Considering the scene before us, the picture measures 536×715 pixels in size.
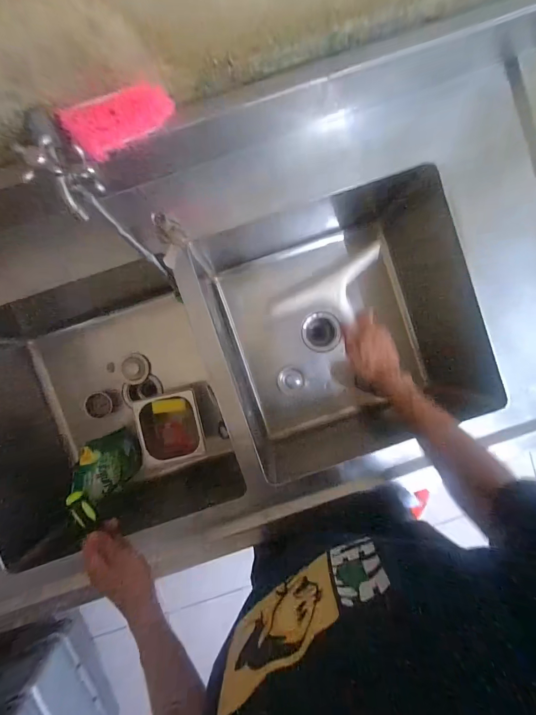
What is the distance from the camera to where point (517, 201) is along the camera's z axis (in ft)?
1.986

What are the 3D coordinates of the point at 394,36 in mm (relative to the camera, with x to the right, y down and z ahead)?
(197, -500, 512)

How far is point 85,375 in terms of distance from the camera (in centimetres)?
100.0

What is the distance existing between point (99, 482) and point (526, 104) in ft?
3.824

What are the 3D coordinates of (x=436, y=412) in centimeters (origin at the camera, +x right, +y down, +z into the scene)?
(24.3, 7.9, 47.4)

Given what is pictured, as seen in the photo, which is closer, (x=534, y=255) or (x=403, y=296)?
(x=534, y=255)

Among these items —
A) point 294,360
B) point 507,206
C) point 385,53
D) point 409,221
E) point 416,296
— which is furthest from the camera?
point 294,360

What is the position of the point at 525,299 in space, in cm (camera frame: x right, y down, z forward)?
(49.8, -11.2, 63.5)

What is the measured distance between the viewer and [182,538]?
25.21 inches

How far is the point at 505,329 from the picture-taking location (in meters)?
0.638

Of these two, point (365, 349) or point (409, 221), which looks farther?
point (409, 221)

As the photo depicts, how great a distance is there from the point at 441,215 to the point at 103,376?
3.308ft

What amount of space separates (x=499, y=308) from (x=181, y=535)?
759 millimetres

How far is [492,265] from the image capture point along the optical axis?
0.623 meters

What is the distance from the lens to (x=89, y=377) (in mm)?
1010

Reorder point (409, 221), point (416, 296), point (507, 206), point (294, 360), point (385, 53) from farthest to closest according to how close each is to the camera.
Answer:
point (294, 360)
point (416, 296)
point (409, 221)
point (507, 206)
point (385, 53)

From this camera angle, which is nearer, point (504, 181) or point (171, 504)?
point (504, 181)

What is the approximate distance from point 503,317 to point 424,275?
0.701ft

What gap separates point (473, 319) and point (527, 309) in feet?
0.307

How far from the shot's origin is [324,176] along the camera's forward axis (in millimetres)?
815

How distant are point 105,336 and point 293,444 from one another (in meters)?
0.676

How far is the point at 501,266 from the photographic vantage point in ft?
2.043

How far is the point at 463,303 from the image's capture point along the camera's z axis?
2.218ft
